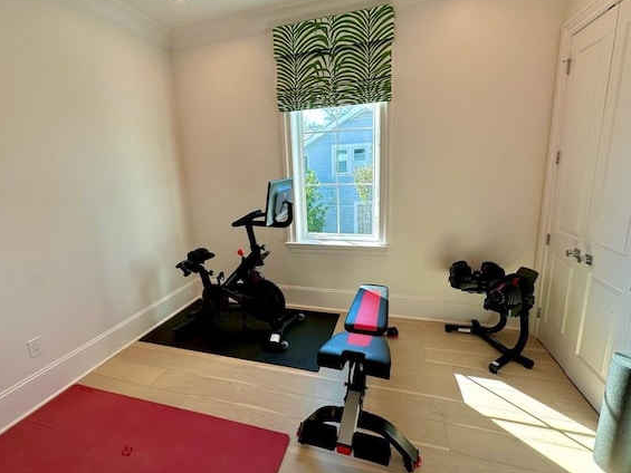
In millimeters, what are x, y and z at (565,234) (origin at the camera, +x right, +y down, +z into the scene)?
(1720, -17, 2068)

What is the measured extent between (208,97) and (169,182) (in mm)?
932

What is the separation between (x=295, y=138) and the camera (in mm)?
2751

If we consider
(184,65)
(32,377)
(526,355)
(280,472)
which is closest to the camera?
(280,472)

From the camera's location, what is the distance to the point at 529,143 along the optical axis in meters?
2.23

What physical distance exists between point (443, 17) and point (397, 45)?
1.22 feet

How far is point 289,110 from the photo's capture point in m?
2.63

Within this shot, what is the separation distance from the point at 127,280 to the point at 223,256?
95 cm

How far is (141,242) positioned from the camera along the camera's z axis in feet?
8.69

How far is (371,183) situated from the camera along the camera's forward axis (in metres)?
2.73

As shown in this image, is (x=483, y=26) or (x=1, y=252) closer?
(x=1, y=252)

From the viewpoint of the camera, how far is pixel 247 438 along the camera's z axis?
63.9 inches

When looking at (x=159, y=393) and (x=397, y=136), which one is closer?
(x=159, y=393)

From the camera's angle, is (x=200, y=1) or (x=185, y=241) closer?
(x=200, y=1)

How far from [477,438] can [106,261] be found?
2760mm

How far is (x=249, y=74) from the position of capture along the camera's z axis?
2664mm

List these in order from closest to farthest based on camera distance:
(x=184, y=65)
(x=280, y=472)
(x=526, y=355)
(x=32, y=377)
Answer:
(x=280, y=472), (x=32, y=377), (x=526, y=355), (x=184, y=65)

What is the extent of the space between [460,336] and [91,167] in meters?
3.22

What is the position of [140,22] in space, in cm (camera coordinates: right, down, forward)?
(-153, -187, 245)

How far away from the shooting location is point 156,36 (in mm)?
2637

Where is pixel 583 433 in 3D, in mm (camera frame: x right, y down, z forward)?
(1418, 1040, 1639)

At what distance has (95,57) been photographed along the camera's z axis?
7.02 feet

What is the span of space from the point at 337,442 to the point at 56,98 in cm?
268
